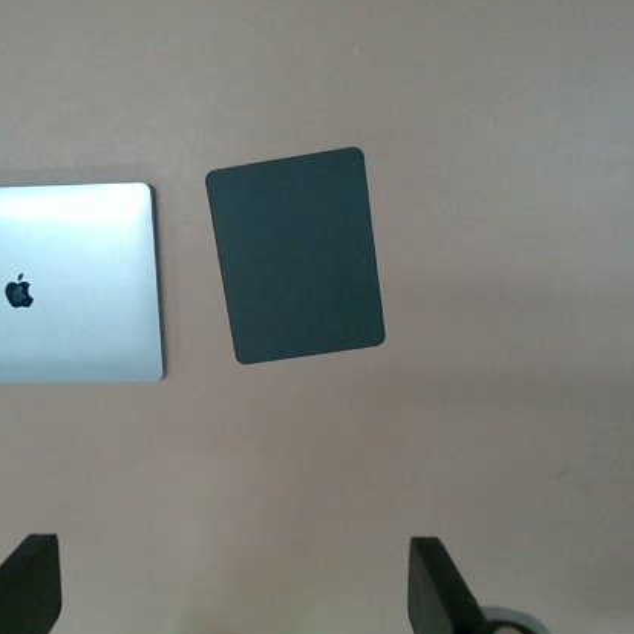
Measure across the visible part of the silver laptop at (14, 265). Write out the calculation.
Real span ~ 21.0 cm
Endpoints: (12, 187), (19, 381)
Span in pixels = sqrt((19 - 12)**2 + (381 - 187)**2) = 194 px
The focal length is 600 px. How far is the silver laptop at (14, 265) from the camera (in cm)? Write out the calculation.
Depth = focal length * real span / span in pixels = 600 * 21.0 / 194 = 64.9 cm
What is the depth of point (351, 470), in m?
0.68
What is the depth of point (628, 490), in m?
0.67
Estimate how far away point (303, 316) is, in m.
0.64
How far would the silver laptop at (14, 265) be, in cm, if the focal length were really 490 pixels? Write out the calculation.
Depth = focal length * real span / span in pixels = 490 * 21.0 / 194 = 53.0 cm
